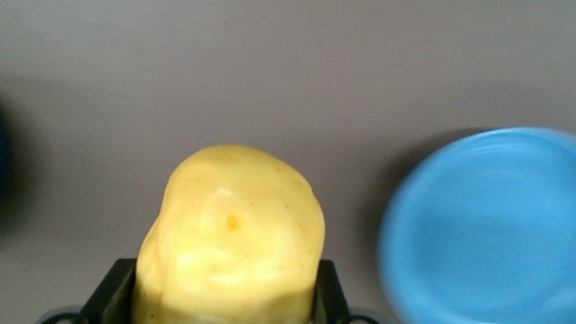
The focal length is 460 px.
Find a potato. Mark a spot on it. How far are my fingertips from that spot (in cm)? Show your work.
Where the fingertips would meet: at (227, 282), depth ~ 16.4 cm
Potato: at (232, 246), depth ~ 12.9 cm
Forward = object depth - fingertip depth = 12.9 - 16.4 = -3.5 cm
Right of the fingertips ~ 0.4 cm
Down from the fingertips ~ -2.3 cm
Distance = sqrt(forward**2 + right**2 + down**2) = sqrt((-3.5)**2 + 0.4**2 + (-2.3)**2) = 4.2 cm
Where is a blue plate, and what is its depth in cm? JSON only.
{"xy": [504, 240], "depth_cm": 38.5}
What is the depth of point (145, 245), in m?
0.14
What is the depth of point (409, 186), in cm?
38.1
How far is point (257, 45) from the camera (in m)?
0.39
